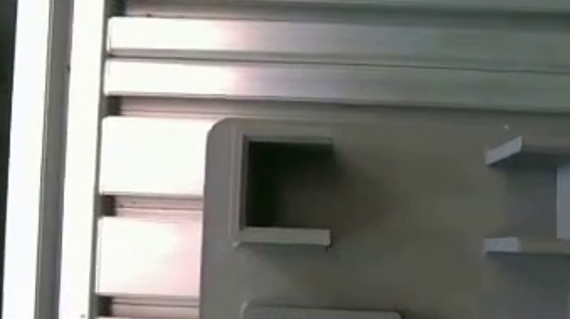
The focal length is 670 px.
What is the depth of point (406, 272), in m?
0.25
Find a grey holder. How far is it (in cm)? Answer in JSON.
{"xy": [564, 182], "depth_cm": 24.8}
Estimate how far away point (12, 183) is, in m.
0.26
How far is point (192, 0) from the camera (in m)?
0.27
